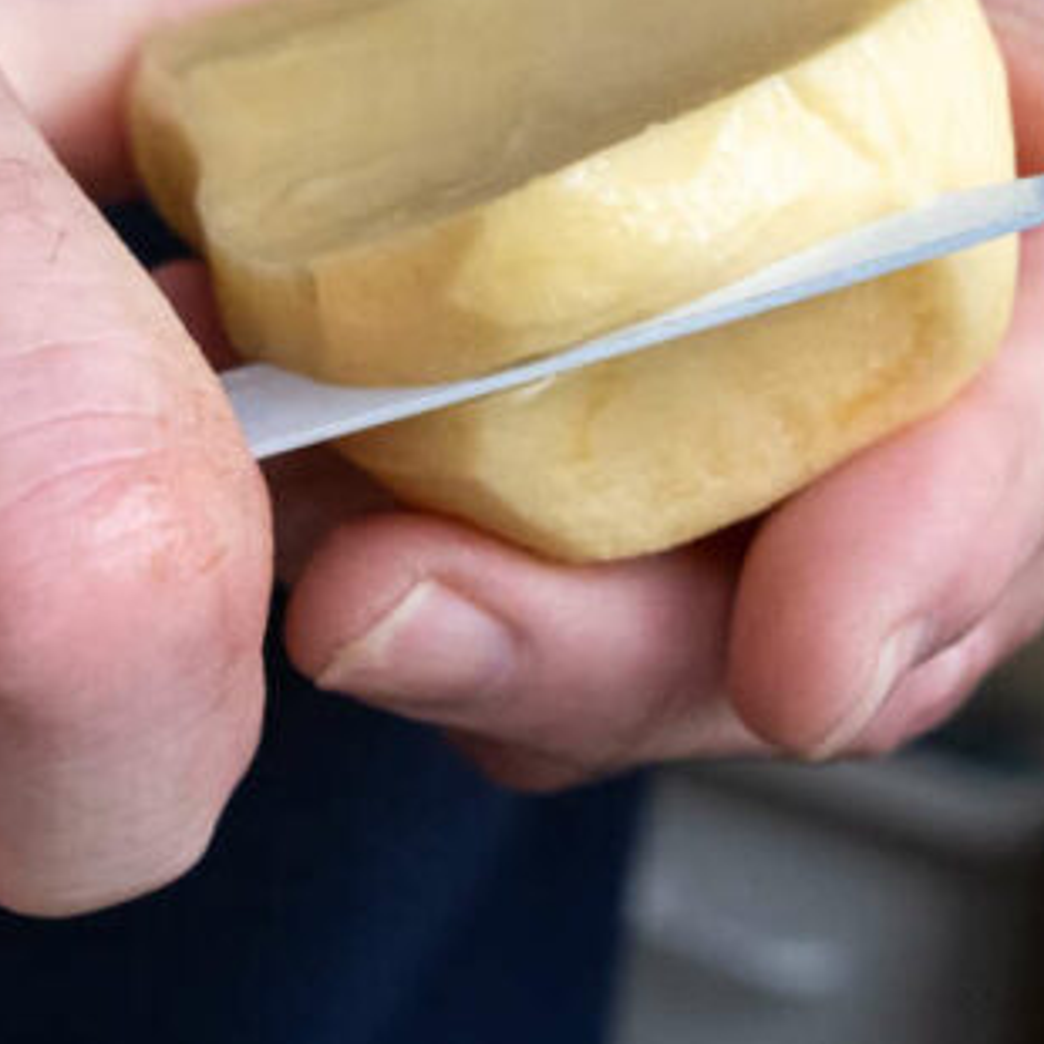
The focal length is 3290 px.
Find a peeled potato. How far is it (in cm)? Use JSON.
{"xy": [604, 183], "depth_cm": 25.7}
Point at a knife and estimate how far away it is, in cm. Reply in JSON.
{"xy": [786, 281], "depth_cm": 26.4}
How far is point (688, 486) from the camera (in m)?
0.276
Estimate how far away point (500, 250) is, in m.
0.254
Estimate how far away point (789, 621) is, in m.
0.266
